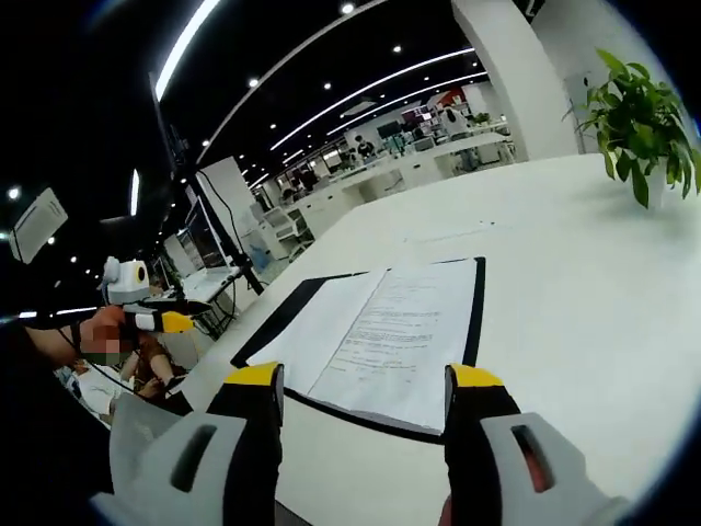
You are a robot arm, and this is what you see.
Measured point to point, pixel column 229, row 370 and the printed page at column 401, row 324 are 0.39 meters apart.
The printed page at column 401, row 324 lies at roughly 0.33 meters from the camera.
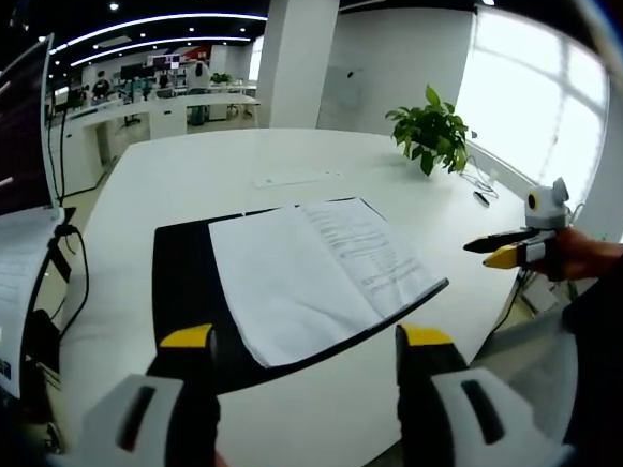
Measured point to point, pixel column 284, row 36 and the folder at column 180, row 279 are 2.91 meters apart.
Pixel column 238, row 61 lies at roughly 5.44 meters from the camera.
